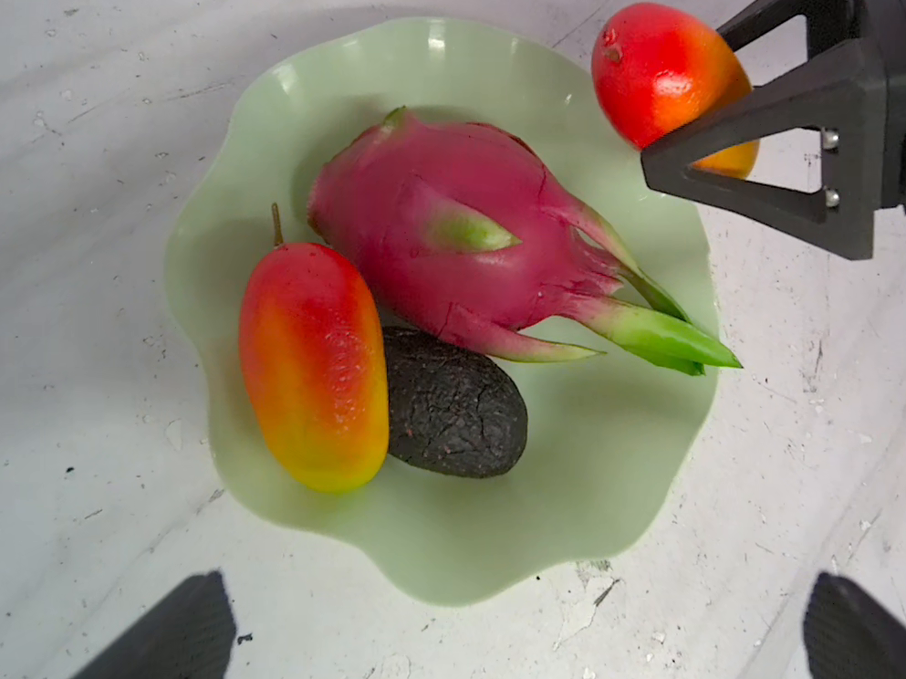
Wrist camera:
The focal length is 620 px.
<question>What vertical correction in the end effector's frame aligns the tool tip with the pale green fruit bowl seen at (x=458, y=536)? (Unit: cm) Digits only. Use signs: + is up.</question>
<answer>-10.6</answer>
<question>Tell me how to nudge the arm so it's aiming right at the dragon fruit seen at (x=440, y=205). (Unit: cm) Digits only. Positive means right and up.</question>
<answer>(-2.8, +0.6)</answer>
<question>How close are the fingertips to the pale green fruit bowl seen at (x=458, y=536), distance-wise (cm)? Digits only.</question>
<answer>15.3</answer>
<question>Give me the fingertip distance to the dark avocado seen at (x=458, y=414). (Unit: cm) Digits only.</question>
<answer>15.1</answer>
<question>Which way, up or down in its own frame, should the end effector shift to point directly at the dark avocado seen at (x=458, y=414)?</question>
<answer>down</answer>
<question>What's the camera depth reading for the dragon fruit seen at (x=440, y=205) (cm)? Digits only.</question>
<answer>22.1</answer>
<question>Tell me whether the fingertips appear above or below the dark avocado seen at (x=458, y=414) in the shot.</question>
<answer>below</answer>
